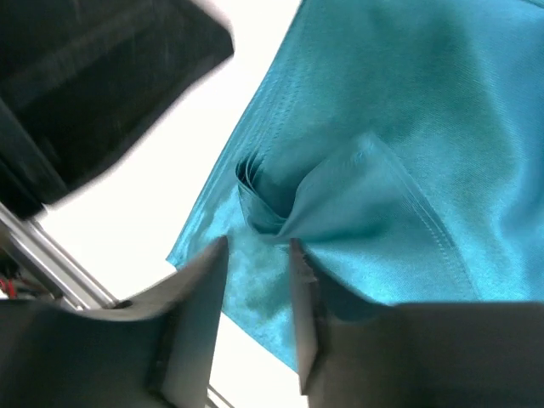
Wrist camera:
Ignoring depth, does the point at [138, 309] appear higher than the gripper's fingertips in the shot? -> no
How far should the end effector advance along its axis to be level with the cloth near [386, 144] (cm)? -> 4.0 centimetres
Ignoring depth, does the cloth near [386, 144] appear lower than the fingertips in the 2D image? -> no
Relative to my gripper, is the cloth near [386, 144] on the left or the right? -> right
